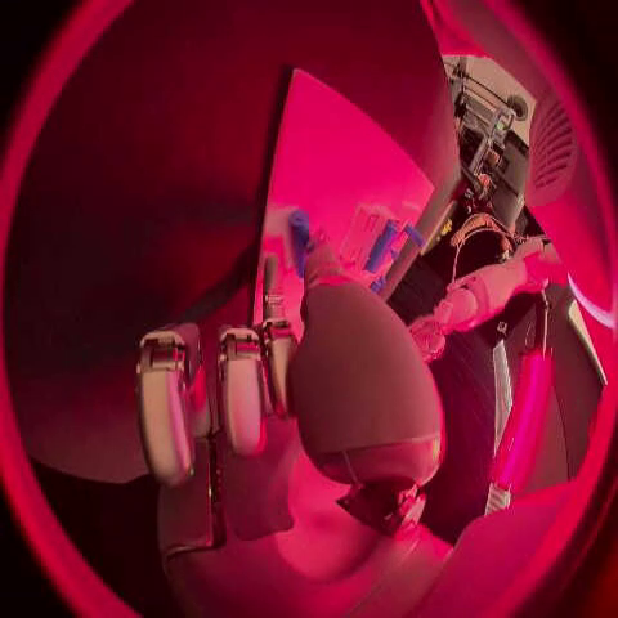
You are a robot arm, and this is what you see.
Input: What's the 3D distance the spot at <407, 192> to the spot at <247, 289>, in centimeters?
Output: 24.7 centimeters
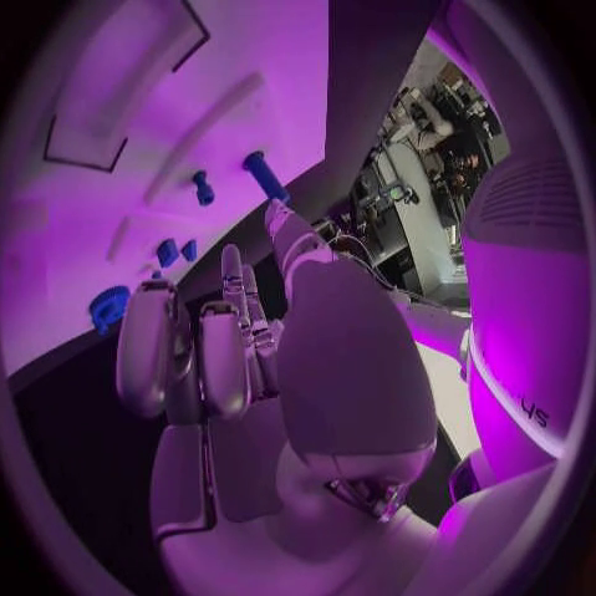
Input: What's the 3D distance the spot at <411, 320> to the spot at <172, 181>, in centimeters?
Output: 53.8 centimeters
